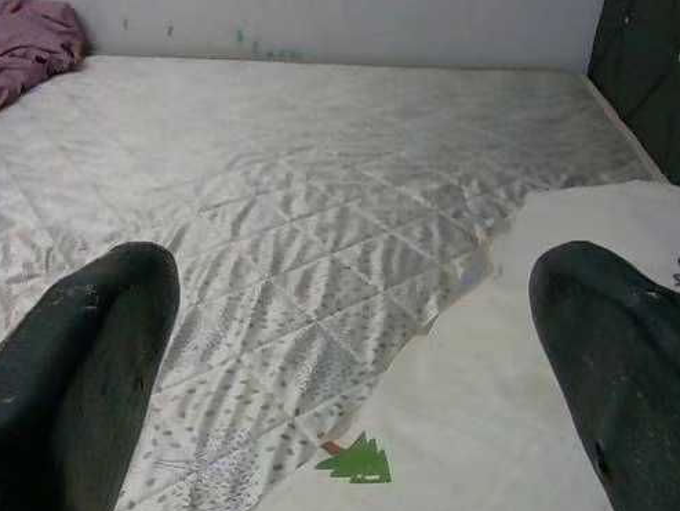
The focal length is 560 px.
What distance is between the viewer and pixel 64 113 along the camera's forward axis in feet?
3.573

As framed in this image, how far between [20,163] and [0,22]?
1.966ft

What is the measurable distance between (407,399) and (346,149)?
0.649 meters

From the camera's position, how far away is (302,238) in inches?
29.60

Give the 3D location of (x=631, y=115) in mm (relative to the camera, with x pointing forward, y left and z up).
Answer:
(1010, -521, 251)

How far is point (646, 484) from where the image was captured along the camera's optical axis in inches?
2.87

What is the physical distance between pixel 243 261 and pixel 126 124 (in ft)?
1.680

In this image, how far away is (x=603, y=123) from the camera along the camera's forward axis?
1054mm

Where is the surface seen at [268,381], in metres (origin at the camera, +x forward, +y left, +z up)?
(0.553, 0.071, -0.124)

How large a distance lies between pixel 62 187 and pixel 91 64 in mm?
631

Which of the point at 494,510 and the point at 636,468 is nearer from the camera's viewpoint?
the point at 636,468

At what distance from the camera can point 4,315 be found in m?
0.623

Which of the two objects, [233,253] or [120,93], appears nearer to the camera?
[233,253]

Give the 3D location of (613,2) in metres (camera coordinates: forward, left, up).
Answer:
(1.135, -0.554, 0.514)

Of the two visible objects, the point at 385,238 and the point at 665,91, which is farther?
the point at 665,91

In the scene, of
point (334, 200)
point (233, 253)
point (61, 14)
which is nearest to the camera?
point (233, 253)

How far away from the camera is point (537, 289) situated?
0.101m

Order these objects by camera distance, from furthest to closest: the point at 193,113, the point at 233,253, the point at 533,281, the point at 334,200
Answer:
1. the point at 193,113
2. the point at 334,200
3. the point at 233,253
4. the point at 533,281

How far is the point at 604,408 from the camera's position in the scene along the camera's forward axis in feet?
0.268

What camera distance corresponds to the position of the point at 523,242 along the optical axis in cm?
53.6

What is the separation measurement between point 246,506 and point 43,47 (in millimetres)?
1212

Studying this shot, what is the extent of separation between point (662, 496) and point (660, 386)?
14 millimetres

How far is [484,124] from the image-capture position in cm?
105.4
